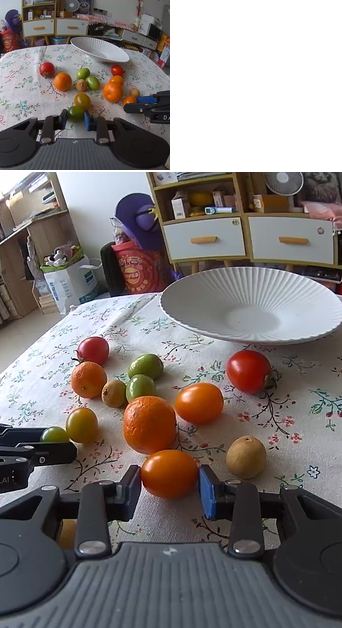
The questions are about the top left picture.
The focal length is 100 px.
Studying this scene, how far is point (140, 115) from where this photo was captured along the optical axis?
0.182m

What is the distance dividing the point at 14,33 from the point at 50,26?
46.0cm

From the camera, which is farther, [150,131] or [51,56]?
[51,56]

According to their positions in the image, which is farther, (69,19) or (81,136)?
(69,19)

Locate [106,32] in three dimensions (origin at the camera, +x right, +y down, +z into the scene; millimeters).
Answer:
(305, -709, 1151)

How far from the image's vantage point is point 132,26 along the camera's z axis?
1281 millimetres

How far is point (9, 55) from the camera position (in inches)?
11.54

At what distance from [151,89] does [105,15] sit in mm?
1411

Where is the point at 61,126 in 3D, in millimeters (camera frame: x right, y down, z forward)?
(-26, 47, 102)

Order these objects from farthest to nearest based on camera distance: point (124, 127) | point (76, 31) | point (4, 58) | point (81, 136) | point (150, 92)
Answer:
point (76, 31), point (4, 58), point (150, 92), point (81, 136), point (124, 127)

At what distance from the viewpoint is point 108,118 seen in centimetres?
16.7

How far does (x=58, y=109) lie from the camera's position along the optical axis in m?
0.165

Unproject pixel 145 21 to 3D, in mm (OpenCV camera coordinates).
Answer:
(1048, -1065, 1145)

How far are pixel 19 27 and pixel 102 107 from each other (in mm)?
1272

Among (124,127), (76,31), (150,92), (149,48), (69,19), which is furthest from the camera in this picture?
(149,48)

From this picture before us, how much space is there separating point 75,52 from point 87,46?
0.050 m

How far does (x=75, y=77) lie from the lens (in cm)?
23.7

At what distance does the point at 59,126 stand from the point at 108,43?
38.4 cm

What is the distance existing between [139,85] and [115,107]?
0.129 m

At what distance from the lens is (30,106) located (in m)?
0.158

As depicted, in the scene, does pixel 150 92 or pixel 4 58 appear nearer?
pixel 150 92

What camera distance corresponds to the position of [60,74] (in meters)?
0.185

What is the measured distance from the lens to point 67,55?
0.321m
